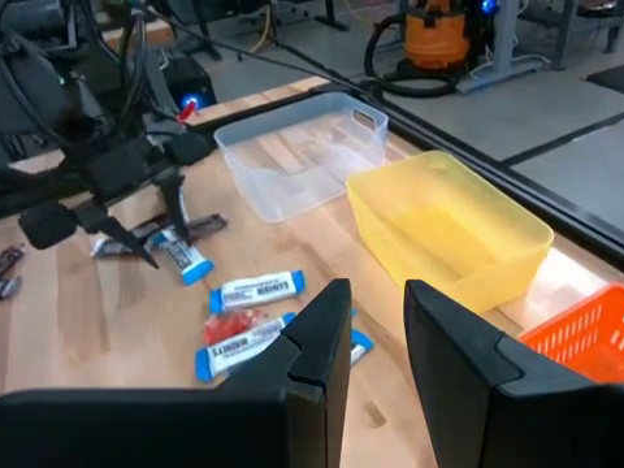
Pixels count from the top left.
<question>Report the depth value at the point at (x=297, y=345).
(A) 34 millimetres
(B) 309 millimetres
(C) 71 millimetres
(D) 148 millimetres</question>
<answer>C</answer>
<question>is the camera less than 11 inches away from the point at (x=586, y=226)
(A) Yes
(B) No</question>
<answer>B</answer>
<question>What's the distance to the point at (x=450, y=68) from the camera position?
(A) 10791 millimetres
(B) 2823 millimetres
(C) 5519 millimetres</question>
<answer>B</answer>
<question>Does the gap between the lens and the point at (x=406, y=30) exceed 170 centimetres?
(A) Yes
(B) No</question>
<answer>A</answer>
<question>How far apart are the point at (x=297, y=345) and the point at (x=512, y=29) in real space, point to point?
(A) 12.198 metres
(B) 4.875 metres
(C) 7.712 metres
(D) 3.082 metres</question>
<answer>D</answer>
